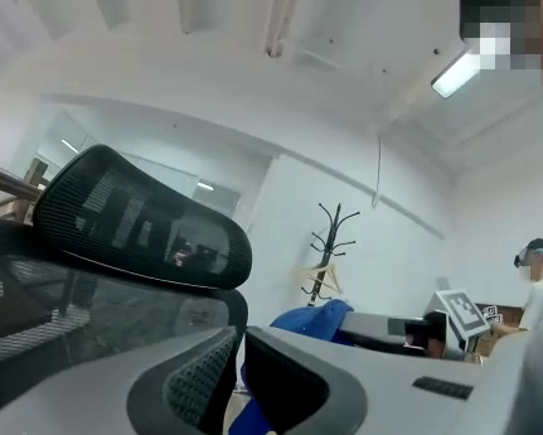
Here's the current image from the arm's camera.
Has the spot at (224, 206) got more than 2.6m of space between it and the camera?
yes

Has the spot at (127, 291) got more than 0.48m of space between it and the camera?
no

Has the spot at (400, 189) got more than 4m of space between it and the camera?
no

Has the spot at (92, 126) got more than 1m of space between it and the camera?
yes

